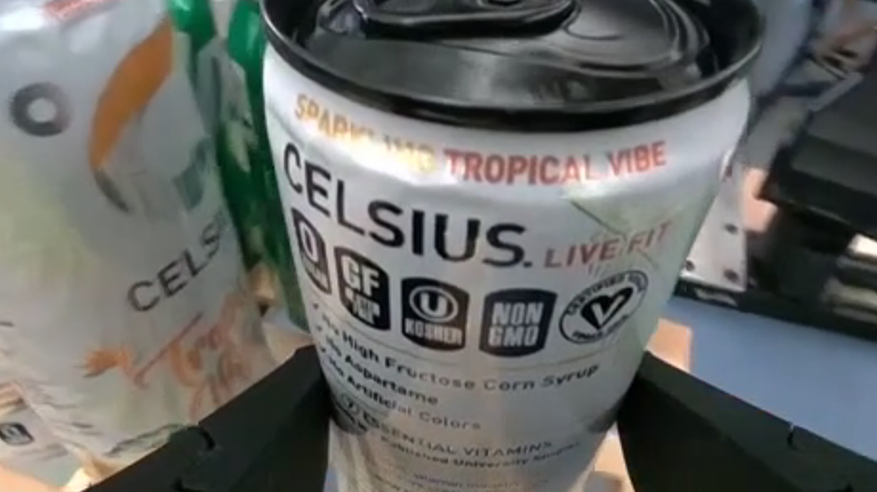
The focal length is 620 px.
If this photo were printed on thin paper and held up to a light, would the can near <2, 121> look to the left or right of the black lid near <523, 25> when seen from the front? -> left
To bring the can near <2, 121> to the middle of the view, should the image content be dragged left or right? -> right
